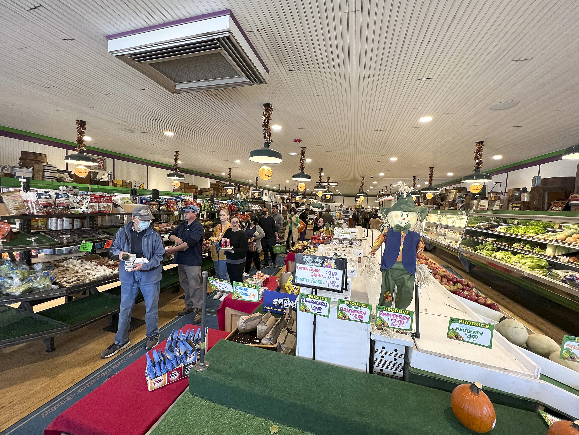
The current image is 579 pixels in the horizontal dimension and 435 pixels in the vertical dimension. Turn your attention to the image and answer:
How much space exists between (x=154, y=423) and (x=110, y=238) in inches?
133

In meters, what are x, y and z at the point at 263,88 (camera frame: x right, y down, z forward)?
(-0.46, -2.27, 4.15)

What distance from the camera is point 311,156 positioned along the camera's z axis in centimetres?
957

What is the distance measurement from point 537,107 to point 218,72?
5755 mm

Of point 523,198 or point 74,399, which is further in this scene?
point 523,198

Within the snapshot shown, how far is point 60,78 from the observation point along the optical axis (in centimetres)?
410

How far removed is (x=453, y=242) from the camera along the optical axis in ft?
28.3

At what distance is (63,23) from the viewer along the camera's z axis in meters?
2.77

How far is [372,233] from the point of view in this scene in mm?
6633

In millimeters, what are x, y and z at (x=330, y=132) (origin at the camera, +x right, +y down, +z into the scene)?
(1137, -2339, 6520)

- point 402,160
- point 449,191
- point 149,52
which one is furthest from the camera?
point 449,191

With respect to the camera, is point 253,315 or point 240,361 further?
point 253,315

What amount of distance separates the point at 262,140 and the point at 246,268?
4179mm

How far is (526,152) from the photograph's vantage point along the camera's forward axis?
7758 mm

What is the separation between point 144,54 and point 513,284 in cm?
784

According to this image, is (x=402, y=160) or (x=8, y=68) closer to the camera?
(x=8, y=68)

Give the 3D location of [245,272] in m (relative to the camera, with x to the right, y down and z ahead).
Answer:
(-1.19, 1.48, 6.39)

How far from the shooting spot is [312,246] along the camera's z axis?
5.96 meters

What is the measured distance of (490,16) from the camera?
248 cm

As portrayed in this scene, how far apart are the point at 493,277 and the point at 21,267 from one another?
30.2 ft

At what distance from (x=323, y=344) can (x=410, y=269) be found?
849mm

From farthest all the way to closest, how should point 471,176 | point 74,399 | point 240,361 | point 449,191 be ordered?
point 449,191, point 471,176, point 74,399, point 240,361

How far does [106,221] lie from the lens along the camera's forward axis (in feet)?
14.6
